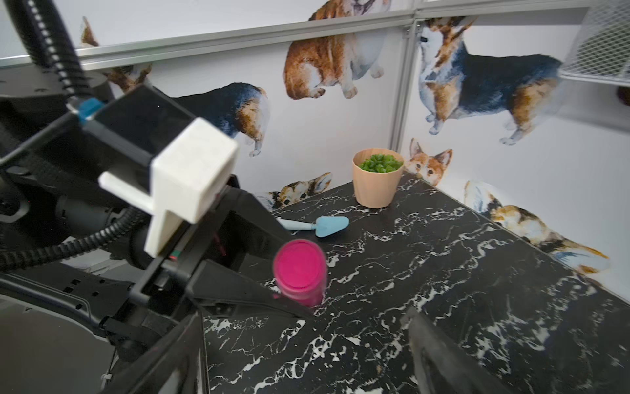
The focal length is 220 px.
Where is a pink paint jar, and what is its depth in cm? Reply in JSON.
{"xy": [300, 270], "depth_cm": 12.2}
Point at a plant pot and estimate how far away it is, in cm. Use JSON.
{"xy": [375, 185], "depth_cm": 55.9}
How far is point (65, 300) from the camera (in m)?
0.274
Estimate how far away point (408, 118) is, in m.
0.716
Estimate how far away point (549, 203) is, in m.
0.483
